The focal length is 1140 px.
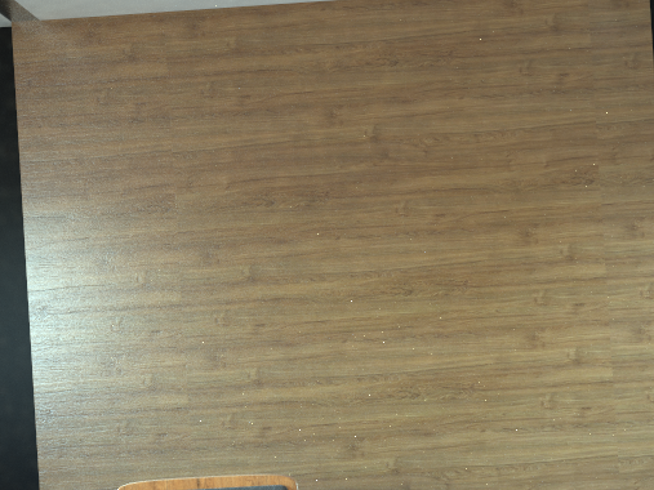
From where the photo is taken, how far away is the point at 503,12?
794cm

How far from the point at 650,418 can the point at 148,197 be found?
3787 millimetres

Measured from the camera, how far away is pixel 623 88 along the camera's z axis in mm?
7838

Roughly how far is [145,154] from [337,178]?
1348 millimetres

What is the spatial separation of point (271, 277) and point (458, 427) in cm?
166

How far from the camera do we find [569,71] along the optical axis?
788 cm

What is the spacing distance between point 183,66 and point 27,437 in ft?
9.26

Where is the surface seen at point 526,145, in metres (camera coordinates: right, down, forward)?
(1.38, -0.69, 7.87)

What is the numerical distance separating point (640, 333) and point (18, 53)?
4.73 m

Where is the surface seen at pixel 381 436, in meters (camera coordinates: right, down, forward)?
(0.37, 1.32, 7.81)

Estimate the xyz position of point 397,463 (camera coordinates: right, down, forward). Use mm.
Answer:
(488, 1507, 7786)

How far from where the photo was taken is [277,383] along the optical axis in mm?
7900

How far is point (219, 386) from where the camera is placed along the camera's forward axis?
7937 mm

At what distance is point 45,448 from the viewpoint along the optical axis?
8013 millimetres

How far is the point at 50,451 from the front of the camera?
8.01 metres

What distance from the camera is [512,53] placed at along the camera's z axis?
792cm

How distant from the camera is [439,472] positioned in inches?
305

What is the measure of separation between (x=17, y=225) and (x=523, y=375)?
370cm
